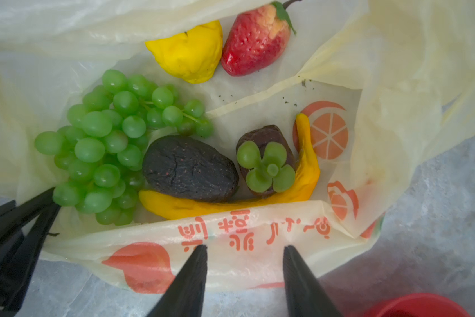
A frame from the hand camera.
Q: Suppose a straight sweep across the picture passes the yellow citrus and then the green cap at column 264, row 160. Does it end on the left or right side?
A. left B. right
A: B
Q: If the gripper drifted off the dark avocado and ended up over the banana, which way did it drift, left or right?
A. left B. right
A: B
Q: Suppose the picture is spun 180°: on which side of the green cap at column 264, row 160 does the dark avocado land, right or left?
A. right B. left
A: A
